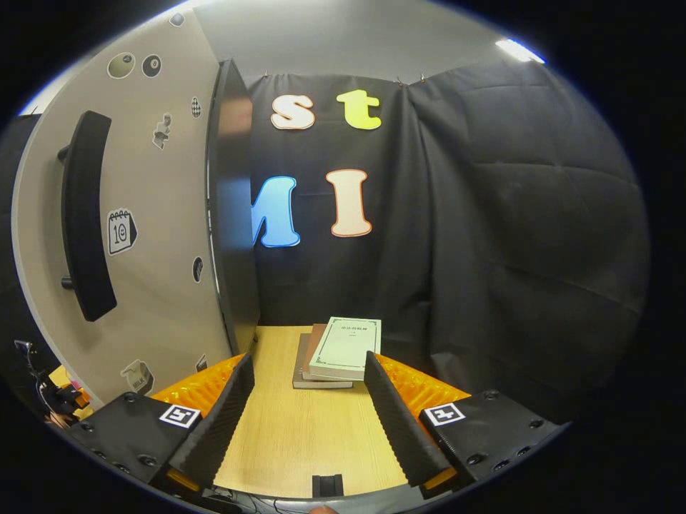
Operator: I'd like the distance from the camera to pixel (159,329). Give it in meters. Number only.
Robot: 0.175
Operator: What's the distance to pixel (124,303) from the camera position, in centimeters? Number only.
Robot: 12.5
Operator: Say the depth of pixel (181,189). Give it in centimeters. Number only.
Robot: 23.0
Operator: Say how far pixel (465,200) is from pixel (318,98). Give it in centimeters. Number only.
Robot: 76.0
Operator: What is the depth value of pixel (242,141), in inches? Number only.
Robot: 19.7
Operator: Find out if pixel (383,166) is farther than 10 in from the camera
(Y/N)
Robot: Y
